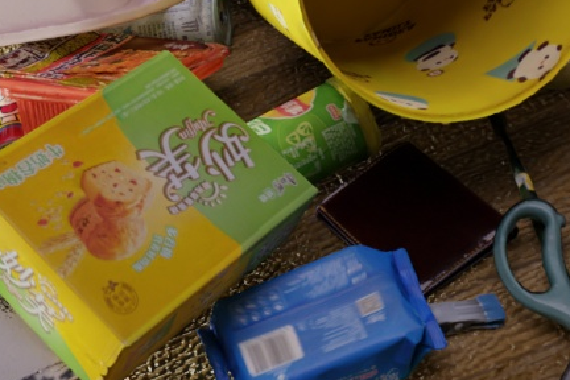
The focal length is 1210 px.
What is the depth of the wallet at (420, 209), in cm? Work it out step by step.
Endpoints: (358, 174), (472, 264)
Actual size ≈ 10.7 cm
Size in the image = √((472 − 358)² + (264 − 174)²) = 145 px
Distance from the camera = focal length × actual size / size in the image = 1210 × 10.7 / 145 = 89.3 cm
